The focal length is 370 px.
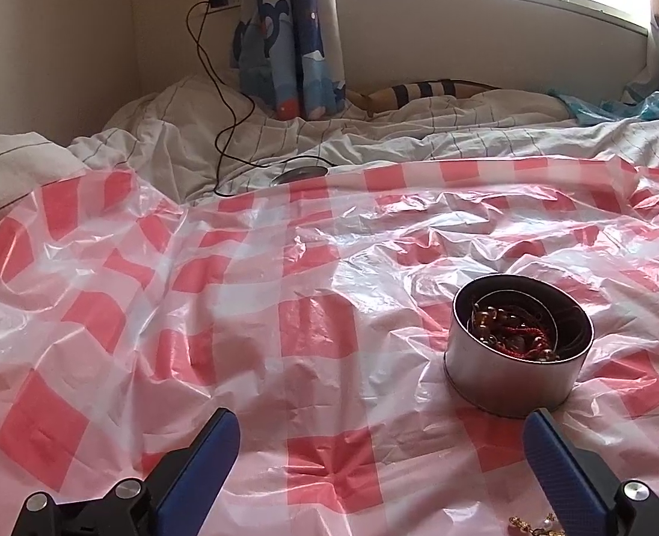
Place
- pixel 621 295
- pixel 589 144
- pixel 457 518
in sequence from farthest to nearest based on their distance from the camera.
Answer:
1. pixel 589 144
2. pixel 621 295
3. pixel 457 518

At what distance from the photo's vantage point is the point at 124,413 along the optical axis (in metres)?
0.222

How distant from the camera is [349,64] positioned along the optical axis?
0.931 meters

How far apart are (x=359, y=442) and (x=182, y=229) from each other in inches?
15.33

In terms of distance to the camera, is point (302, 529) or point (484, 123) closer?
point (302, 529)

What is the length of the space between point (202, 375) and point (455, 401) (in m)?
0.179

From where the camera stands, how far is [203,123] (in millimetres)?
705

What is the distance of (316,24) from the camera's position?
0.739 metres

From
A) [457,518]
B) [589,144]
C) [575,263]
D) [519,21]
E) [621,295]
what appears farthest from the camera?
[519,21]

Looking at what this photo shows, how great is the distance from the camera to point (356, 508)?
0.168 meters

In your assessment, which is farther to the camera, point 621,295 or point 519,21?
point 519,21

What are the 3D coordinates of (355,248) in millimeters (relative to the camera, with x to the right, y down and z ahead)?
(26, -20, 371)

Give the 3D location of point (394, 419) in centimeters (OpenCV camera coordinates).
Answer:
(3.8, 9.1, 20.7)

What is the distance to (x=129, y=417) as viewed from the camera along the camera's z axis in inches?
8.81

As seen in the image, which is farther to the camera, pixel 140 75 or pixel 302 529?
pixel 140 75

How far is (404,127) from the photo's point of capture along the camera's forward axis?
0.777 m

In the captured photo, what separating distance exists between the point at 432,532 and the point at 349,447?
74mm

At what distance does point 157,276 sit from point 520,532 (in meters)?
0.380

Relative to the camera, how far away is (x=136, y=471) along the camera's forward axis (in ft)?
0.655

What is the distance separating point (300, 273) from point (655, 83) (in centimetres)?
140.2

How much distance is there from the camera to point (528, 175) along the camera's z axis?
1.589 feet

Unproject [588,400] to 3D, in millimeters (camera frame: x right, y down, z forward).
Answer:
(166, 82, 185)

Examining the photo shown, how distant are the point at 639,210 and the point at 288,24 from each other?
2.636 feet
